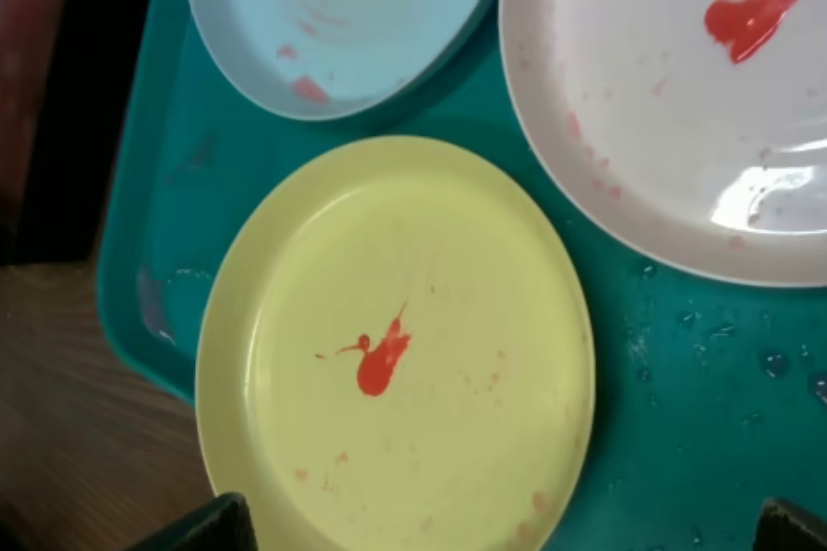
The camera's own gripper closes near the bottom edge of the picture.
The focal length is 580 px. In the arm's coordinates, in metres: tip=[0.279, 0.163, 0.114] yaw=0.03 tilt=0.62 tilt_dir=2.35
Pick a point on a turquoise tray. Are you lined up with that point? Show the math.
Turquoise tray: at (718, 438)
Spot straight below the gripper: (648, 419)
Offset right in the picture ≈ 0.023 m
Offset up in the picture ≈ -0.005 m
Picture right, in the arm's axes = (cos(yaw), sin(yaw)) = (cos(0.03), sin(0.03)) = (1.000, 0.030)
Picture up, in the arm's axes = (-sin(yaw), cos(yaw)) = (-0.030, 1.000)
Move = offset right * picture right + offset up * picture up = 0.023 * (1.000, 0.030) + (-0.005) * (-0.030, 1.000) = (0.023, -0.004) m
Target = tip + move = (0.279, 0.163) + (0.023, -0.004) = (0.302, 0.159) m
Distance to move = sqrt(0.023^2 + (-0.004)^2) = 0.023 m
Lined up (within 0.02 m)? 0.023 >= 0.02, so no
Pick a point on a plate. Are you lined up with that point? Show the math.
Plate: at (395, 376)
Spot straight below the gripper: (648, 419)
Offset right in the picture ≈ -0.101 m
Offset up in the picture ≈ 0.010 m
Picture right, in the arm's axes = (cos(yaw), sin(yaw)) = (cos(0.03), sin(0.03)) = (1.000, 0.030)
Picture up, in the arm's axes = (-sin(yaw), cos(yaw)) = (-0.030, 1.000)
Move = offset right * picture right + offset up * picture up = -0.101 * (1.000, 0.030) + 0.010 * (-0.030, 1.000) = (-0.101, 0.007) m
Target = tip + move = (0.279, 0.163) + (-0.101, 0.007) = (0.178, 0.170) m
Distance to move = sqrt((-0.101)^2 + 0.007^2) = 0.101 m
Lined up (within 0.02 m)? 0.101 >= 0.02, so no
